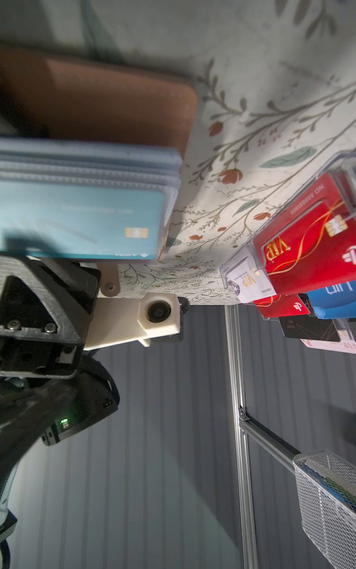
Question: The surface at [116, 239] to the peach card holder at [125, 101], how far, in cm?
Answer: 5.5 cm.

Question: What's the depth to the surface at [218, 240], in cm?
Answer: 19.5 cm.

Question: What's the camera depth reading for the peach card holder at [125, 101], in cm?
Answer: 7.0 cm.

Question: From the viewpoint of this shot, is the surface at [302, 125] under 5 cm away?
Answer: No.

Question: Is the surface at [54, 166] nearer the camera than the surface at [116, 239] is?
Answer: Yes.

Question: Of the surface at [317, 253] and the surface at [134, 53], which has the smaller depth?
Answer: The surface at [134, 53].

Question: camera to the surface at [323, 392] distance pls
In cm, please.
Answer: 47.6 cm.

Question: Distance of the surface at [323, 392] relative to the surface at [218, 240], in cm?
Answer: 50.2 cm.

